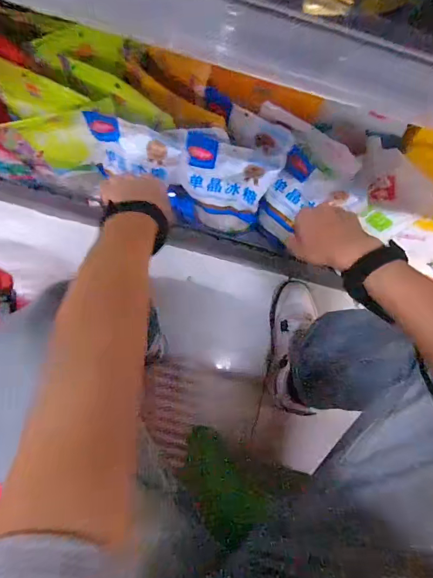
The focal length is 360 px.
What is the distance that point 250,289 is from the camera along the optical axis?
0.870 metres

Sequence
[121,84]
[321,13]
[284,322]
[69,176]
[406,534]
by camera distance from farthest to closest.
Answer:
[284,322], [69,176], [121,84], [406,534], [321,13]

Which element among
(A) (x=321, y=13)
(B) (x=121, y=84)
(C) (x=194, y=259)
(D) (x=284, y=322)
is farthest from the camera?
(C) (x=194, y=259)

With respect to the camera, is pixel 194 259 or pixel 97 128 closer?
pixel 97 128

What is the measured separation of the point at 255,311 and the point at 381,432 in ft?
1.692

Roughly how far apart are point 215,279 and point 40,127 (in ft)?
1.669

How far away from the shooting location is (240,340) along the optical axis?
895 mm

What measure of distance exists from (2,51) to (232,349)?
709mm

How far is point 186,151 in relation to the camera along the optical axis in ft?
1.528

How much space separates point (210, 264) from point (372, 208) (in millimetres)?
414

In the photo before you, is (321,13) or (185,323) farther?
(185,323)

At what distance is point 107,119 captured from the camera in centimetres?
44.7

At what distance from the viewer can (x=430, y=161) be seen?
1.587 ft

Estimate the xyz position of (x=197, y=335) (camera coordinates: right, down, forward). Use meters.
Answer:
(-0.047, 0.117, 0.904)

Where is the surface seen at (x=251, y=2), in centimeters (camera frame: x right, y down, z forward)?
(2.1, -17.5, 21.8)

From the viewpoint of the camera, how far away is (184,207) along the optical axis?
59.2 centimetres

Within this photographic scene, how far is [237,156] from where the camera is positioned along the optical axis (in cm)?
46.1

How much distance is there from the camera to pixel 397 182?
1.699ft

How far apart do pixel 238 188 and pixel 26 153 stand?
0.301 m

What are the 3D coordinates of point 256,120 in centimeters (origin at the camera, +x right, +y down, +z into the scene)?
(5.2, -21.9, 46.7)

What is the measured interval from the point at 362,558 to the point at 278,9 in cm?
45.6

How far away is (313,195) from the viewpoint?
0.514 meters

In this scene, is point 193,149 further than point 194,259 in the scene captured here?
No
